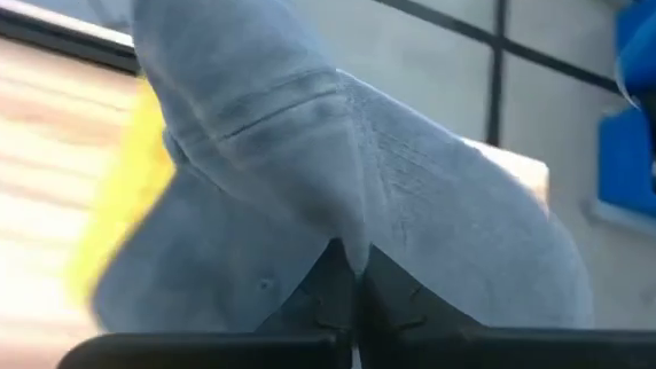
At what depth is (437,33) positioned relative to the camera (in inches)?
63.88

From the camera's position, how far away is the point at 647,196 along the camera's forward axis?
1452 mm

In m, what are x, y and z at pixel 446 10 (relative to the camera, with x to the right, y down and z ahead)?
(0.531, -0.779, 1.694)

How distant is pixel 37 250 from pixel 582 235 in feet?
5.919

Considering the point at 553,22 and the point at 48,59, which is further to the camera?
the point at 553,22

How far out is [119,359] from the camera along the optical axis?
34mm

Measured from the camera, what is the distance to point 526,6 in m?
1.860

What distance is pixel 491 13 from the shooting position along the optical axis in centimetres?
177.7

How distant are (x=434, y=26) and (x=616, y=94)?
992 mm

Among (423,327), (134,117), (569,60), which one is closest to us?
(423,327)

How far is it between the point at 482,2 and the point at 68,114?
75.18 inches

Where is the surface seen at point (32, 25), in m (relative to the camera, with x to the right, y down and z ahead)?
(-0.261, -0.141, 0.320)

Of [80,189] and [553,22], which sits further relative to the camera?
[553,22]

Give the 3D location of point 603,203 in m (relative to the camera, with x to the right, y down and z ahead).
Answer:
(1.187, 0.082, 1.626)

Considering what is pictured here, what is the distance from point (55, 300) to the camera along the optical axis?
0.284 metres

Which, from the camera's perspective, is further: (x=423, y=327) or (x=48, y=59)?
(x=48, y=59)

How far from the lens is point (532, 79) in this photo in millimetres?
1705

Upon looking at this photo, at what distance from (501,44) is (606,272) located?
3.513 ft

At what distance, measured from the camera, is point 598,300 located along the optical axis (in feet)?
4.887

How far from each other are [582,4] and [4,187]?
250.4 centimetres

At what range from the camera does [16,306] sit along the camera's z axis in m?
0.276

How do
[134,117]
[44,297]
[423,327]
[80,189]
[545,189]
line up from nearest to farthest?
1. [423,327]
2. [44,297]
3. [80,189]
4. [134,117]
5. [545,189]

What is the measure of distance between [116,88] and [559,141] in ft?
5.848
